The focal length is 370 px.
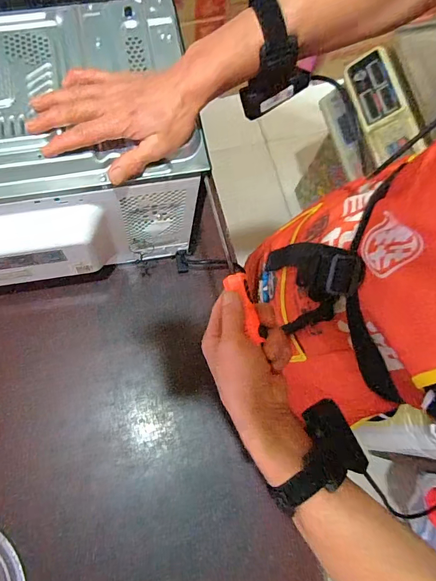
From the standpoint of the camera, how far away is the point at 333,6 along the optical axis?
0.355 m

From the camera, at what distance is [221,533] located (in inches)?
20.58

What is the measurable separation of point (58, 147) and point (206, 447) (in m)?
0.456

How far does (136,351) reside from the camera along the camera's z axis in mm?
579

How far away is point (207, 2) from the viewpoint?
1335mm

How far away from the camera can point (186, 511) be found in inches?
20.70

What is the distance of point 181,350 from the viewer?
587 millimetres

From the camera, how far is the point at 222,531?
1.719 ft

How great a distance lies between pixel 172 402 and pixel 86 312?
208 mm

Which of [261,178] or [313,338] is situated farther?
[261,178]

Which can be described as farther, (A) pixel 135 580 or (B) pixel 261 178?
(B) pixel 261 178

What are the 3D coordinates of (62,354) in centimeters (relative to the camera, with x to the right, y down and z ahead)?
(-25.4, 10.8, 55.6)

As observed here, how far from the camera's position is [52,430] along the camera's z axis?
0.529 meters

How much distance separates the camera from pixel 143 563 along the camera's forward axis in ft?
1.611

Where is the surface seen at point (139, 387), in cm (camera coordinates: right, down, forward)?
(-13.0, 16.1, 56.5)

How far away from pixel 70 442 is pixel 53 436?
0.028 metres

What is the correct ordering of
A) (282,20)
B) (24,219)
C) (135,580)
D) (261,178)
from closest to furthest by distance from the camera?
1. (282,20)
2. (24,219)
3. (135,580)
4. (261,178)

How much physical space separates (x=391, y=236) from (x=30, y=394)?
528mm

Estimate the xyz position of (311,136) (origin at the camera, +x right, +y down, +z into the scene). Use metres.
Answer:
(0.359, -0.610, 1.613)

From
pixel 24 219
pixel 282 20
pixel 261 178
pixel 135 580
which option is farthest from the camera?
pixel 261 178

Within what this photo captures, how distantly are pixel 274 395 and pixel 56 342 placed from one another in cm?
38.5

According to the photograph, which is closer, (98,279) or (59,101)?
(59,101)

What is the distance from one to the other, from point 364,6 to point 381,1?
0.013 m
